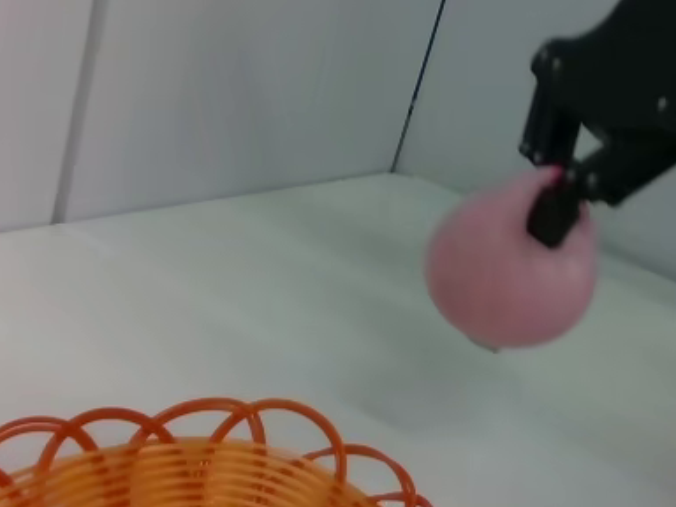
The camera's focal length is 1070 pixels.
Q: Measure how much further back the spot at pixel (518, 64) is relative to the spot at pixel (0, 356). I need it in cm. Digits only.
A: 40.4
Q: Measure how much further back the spot at pixel (363, 384) is relative to the spot at pixel (226, 407). I need it in cm. Digits only.
A: 14.4
Q: Measure how much further back the spot at pixel (307, 120) is relative to the spot at pixel (104, 492). I need it in cm. Digits only.
A: 43.4
Q: Along the viewing direction, how far away is the spot at pixel (386, 141)? I need it in cm. Digits only.
A: 87.1
Q: Tell me the distance between the spot at pixel (363, 384) and the spot at pixel (226, 407). I need it in cm. Digits only.
A: 15.2
